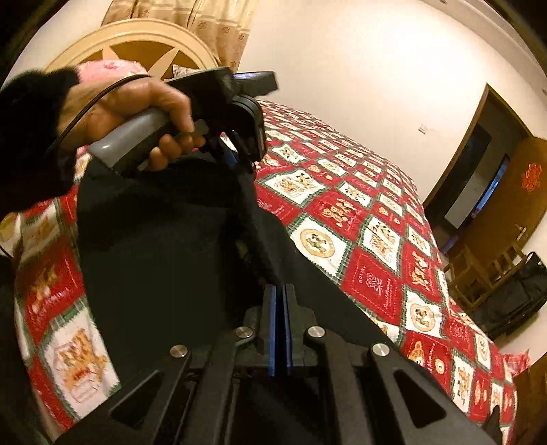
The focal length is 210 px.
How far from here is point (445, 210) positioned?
9.591 ft

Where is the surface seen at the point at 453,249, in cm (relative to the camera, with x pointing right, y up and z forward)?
(228.6, -17.6, 198.1)

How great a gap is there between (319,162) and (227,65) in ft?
6.425

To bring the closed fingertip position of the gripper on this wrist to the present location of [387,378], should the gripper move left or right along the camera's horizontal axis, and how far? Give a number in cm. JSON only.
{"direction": "right", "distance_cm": 3.4}

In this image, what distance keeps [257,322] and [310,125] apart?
120.5cm

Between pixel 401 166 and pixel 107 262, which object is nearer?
pixel 107 262

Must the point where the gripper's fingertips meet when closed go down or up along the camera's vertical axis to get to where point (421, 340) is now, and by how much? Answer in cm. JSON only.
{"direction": "down", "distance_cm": 8.8}

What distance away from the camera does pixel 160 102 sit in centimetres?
13.7

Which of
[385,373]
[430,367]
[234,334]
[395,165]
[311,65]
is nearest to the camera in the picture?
[385,373]

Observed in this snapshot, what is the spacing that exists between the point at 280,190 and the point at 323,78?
2.196 m

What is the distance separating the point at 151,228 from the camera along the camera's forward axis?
179mm

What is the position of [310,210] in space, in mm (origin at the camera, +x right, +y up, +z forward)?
(56, 41, 337)

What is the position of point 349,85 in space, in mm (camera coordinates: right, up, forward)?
(777, 1578, 1700)

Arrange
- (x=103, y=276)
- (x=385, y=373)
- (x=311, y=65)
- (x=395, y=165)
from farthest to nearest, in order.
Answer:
(x=311, y=65)
(x=395, y=165)
(x=103, y=276)
(x=385, y=373)

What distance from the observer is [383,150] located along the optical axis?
189.9 cm

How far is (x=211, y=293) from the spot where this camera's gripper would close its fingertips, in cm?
5.7

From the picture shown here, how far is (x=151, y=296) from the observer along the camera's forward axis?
138 mm

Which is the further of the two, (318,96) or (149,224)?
(318,96)

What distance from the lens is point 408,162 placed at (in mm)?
1835

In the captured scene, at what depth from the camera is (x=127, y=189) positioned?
19.6cm

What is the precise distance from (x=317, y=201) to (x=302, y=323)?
0.306 meters

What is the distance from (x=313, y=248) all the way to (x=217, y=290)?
0.476 feet

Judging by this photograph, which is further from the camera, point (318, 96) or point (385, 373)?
point (318, 96)

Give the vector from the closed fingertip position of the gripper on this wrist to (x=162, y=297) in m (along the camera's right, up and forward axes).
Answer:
(-0.088, -0.011, 0.011)

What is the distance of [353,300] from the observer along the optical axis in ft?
0.719

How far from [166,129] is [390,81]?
2.383 meters

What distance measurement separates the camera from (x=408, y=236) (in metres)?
0.410
